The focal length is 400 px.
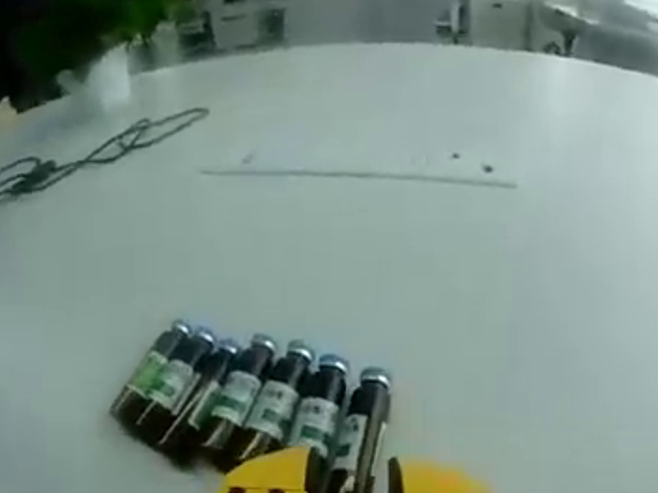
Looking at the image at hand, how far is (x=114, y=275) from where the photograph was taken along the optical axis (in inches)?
11.05

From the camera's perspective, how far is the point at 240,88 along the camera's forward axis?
62.1cm

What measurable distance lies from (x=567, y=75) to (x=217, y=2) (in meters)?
4.270

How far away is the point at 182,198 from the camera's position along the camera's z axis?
0.354 m

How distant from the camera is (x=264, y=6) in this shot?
140.79 inches

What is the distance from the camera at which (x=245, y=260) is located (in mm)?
272

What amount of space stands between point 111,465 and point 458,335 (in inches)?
7.88

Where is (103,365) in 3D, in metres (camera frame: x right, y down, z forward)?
(-0.144, 0.072, 0.214)

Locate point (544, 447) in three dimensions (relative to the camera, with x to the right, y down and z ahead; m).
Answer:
(0.095, 0.091, 0.142)

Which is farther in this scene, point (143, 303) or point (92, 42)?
point (92, 42)

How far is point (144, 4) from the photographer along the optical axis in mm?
587

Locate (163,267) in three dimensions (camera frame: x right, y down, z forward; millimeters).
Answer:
(-125, 15, 280)

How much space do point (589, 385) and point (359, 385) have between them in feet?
0.388

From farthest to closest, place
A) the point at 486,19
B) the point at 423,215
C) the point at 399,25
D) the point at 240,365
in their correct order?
the point at 486,19, the point at 399,25, the point at 423,215, the point at 240,365

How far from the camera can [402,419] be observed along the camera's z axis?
16.8 centimetres

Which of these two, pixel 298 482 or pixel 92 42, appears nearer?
pixel 298 482

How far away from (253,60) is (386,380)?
821mm

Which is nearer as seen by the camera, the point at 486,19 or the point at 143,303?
the point at 143,303

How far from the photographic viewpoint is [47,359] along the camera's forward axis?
221 mm

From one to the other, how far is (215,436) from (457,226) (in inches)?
8.16

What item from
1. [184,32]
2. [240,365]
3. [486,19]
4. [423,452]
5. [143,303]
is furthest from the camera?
[184,32]

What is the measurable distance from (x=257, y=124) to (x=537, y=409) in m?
0.433

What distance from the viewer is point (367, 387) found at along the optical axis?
0.554ft
